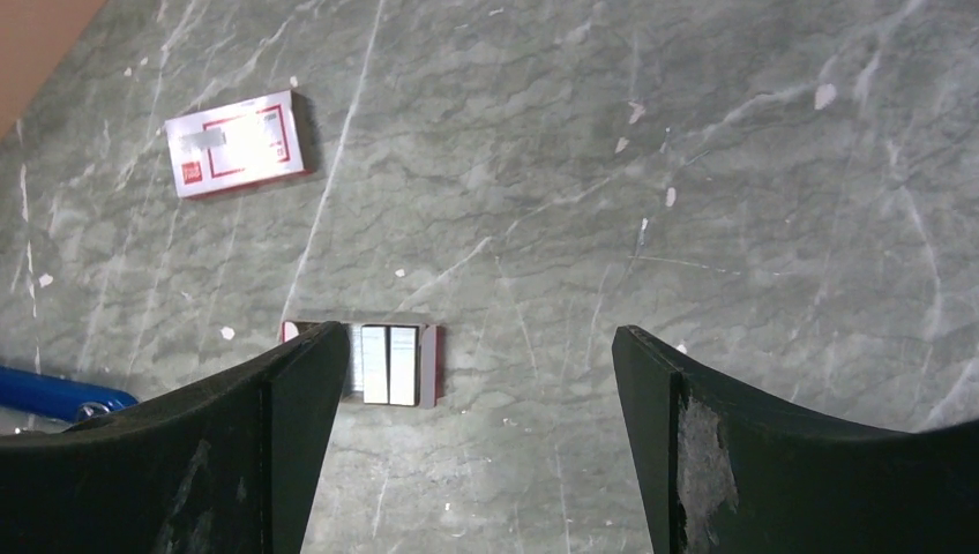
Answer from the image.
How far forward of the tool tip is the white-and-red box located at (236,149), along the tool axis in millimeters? The white-and-red box located at (236,149): 118 millimetres.
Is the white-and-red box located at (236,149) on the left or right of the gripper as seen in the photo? The answer is left.
